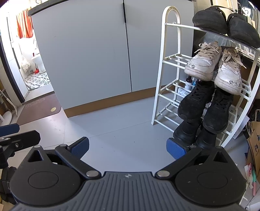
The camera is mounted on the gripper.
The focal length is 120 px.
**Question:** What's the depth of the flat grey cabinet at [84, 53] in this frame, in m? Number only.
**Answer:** 0.566

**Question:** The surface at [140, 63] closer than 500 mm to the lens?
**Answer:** no

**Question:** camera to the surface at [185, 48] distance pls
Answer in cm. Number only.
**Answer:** 69.8

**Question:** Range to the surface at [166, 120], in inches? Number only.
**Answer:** 28.2

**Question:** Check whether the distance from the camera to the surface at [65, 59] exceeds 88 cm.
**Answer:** no

